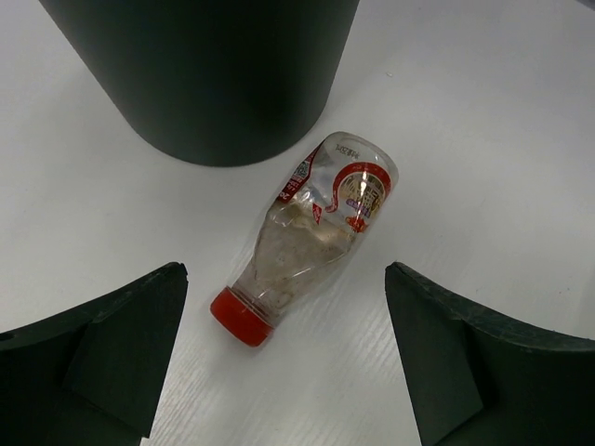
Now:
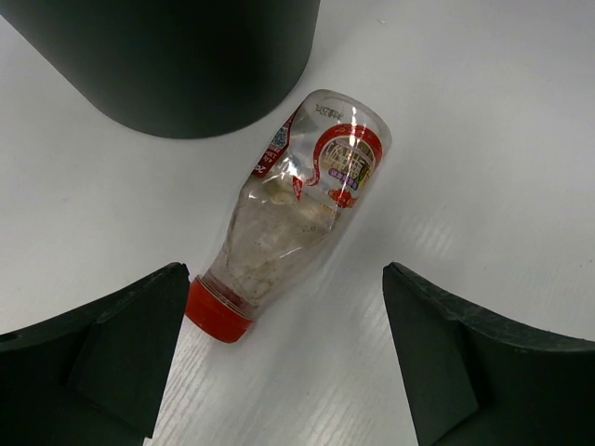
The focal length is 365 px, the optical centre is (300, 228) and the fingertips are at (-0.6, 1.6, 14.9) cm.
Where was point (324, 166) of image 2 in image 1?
[343, 196]
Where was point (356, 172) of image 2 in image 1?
[369, 203]
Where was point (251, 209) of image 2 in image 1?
[275, 230]
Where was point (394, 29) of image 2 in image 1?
[400, 82]
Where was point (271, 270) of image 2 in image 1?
[294, 283]
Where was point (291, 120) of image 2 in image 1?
[313, 155]
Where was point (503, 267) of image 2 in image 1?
[492, 291]
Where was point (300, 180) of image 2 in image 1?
[320, 207]
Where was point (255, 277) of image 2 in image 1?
[278, 289]
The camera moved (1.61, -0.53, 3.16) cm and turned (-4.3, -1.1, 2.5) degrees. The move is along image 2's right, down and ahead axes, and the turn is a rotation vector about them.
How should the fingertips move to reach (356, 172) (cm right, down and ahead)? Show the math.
In image 1: (369, 203)
Lens distortion: small
Corrected for the turn = (369, 203) rotated by (4.3, 1.1, -2.5) degrees = (375, 172)
Shift in x = 375 - 356 = 19 px
Pixels from centre = 375 - 300 = 75 px
Depth = (focal length · move right - pixels from centre · move ahead) / shift = (365 · 1.61 - 75 · 3.16) / 19 = (587.65 - 237) / 19 = 350.65 / 19 = 18.5 cm
Right of the camera = (x - centre x) · depth / focal length = (356 - 300) · 18.5 / 365 = 2.8 cm
Down from the camera = (y - centre y) · depth / focal length = (172 - 228) · 18.5 / 365 = -2.8 cm
Offset = (right, down, depth) - fingertips = (2.8, -2.8, 18.5) - (-0.6, 1.6, 14.9) = (3.4, -4.4, 3.6) cm
Between the fingers? no
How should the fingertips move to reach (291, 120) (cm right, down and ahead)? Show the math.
In image 1: (313, 155)
Lens distortion: small
Corrected for the turn = (313, 155) rotated by (4.3, 1.1, -2.5) degrees = (316, 125)
Shift in x = 316 - 291 = 25 px
Pixels from centre = 316 - 300 = 16 px
Depth = (focal length · move right - pixels from centre · move ahead) / shift = (365 · 1.61 - 16 · 3.16) / 25 = (587.65 - 50.56) / 25 = 537.09 / 25 = 21.5 cm
Right of the camera = (x - centre x) · depth / focal length = (291 - 300) · 21.5 / 365 = -0.5 cm
Down from the camera = (y - centre y) · depth / focal length = (120 - 228) · 21.5 / 365 = -6.4 cm
Offset = (right, down, depth) - fingertips = (-0.5, -6.4, 21.5) - (-0.6, 1.6, 14.9) = (0.1, -8.0, 6.6) cm
Between the fingers? no
